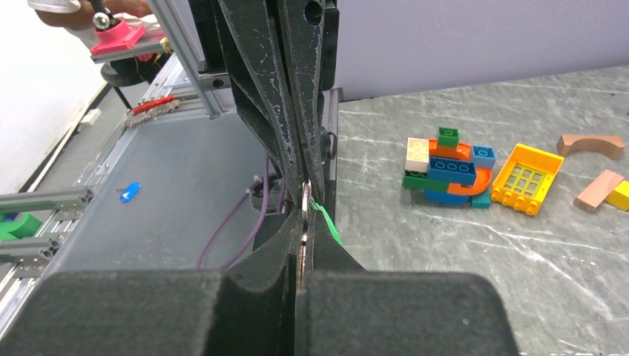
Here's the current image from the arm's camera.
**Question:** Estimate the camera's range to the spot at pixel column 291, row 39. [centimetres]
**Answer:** 13.1 centimetres

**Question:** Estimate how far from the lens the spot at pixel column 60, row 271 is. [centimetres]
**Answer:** 54.3 centimetres

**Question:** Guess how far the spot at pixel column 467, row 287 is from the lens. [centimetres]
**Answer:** 3.3 centimetres

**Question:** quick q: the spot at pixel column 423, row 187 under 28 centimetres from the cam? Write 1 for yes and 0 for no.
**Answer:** 0

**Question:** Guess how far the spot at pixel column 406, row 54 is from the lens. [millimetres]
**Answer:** 669 millimetres

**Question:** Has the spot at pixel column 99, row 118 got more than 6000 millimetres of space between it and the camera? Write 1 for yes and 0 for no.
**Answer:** 0

